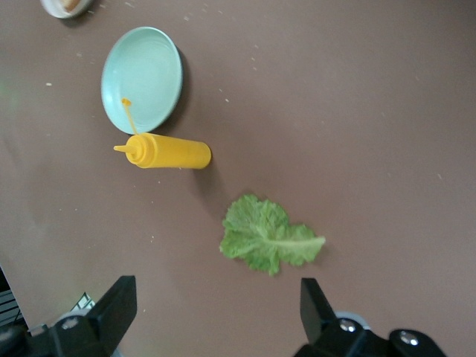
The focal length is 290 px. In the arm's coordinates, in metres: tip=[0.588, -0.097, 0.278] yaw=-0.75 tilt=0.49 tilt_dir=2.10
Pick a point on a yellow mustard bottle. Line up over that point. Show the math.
Yellow mustard bottle: at (147, 150)
Where the gripper would land: (319, 223)
Offset right in the picture: about -0.185 m
Offset up in the picture: about 0.102 m
Picture right, in the arm's axes = (cos(yaw), sin(yaw)) = (cos(-0.75), sin(-0.75)) = (0.732, -0.682)
Picture up, in the arm's axes = (-sin(yaw), cos(yaw)) = (0.682, 0.732)
Move = offset right * picture right + offset up * picture up = -0.185 * (0.732, -0.682) + 0.102 * (0.682, 0.732) = (-0.066, 0.201) m
Goal = tip + move = (0.588, -0.097) + (-0.066, 0.201) = (0.522, 0.104) m
Distance to move = sqrt((-0.066)^2 + 0.201^2) = 0.212 m
Lined up already (within 0.02 m)? 0.212 >= 0.02, so no
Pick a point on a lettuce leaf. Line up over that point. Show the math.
Lettuce leaf: at (260, 237)
Where the gripper would land: (319, 223)
Offset right in the picture: about -0.084 m
Offset up in the picture: about -0.023 m
Picture right, in the arm's axes = (cos(yaw), sin(yaw)) = (cos(-0.75), sin(-0.75)) = (0.732, -0.682)
Picture up, in the arm's axes = (-sin(yaw), cos(yaw)) = (0.682, 0.732)
Move = offset right * picture right + offset up * picture up = -0.084 * (0.732, -0.682) + (-0.023) * (0.682, 0.732) = (-0.077, 0.040) m
Goal = tip + move = (0.588, -0.097) + (-0.077, 0.040) = (0.511, -0.057) m
Distance to move = sqrt((-0.077)^2 + 0.040^2) = 0.087 m
Lined up already (within 0.02 m)? 0.087 >= 0.02, so no
